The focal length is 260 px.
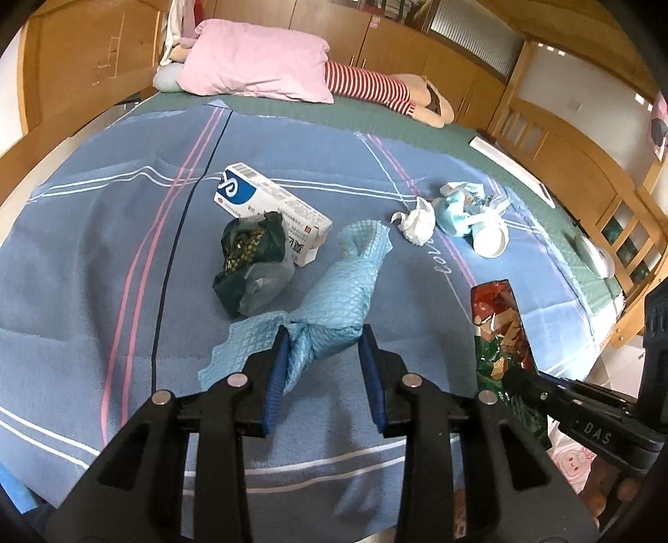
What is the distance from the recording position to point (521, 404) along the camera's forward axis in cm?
11.5

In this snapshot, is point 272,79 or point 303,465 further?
point 272,79

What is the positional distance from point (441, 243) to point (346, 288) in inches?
9.71

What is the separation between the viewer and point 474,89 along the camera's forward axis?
112.5 centimetres

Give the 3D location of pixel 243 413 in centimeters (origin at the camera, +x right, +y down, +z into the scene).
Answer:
(-2.3, 4.1, 6.2)

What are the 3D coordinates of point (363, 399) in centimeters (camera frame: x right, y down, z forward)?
(2.8, 9.1, 16.2)

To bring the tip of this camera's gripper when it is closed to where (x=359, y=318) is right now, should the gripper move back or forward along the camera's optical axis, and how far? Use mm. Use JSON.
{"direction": "back", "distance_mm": 20}

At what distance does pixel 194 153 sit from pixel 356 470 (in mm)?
416

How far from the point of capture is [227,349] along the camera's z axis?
0.122m

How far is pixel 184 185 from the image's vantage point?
0.867 ft

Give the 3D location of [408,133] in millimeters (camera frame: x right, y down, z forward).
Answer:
(260, -414, 674)

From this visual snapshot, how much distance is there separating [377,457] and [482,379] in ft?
0.302

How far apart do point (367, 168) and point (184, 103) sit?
51.7 centimetres

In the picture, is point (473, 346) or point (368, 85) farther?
point (368, 85)

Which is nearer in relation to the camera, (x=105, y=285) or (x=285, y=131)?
(x=105, y=285)

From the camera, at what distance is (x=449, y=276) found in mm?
271

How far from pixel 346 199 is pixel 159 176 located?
0.799 feet

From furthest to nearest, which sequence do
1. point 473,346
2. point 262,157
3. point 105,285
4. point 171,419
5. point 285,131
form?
point 285,131 > point 262,157 > point 473,346 > point 105,285 > point 171,419

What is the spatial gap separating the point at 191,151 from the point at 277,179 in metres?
0.152

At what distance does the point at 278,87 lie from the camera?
59.2cm

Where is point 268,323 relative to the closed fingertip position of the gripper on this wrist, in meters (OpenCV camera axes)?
(-0.029, -0.006, 0.001)

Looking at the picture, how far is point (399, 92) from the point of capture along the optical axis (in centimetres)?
85.2

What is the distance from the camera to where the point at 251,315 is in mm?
181

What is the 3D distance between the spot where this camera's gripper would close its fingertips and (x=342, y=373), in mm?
58

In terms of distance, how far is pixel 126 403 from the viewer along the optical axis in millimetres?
109

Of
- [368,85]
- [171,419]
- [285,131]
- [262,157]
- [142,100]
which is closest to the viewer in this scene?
[171,419]

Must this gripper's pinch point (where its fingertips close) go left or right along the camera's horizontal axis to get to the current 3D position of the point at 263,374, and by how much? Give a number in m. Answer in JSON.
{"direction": "left", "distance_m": 0.020}
